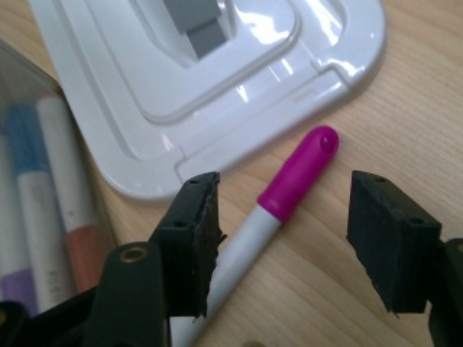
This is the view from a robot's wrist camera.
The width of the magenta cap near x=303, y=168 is 0.016 metres.
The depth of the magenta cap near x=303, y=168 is 0.140 metres.
